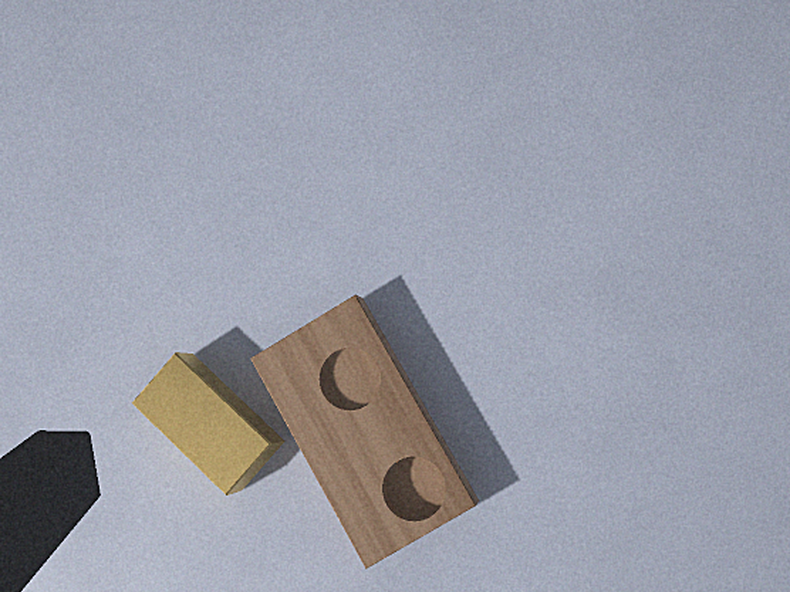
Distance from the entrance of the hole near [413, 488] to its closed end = 9 mm
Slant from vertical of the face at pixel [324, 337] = 90°
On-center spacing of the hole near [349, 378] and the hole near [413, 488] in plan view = 55 mm
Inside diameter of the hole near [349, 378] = 28 mm
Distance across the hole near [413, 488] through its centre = 28 mm
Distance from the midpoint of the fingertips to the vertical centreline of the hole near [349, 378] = 75 mm
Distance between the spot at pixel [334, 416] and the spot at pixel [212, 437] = 55 mm
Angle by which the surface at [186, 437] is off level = 0°
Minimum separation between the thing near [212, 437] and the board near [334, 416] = 9 mm
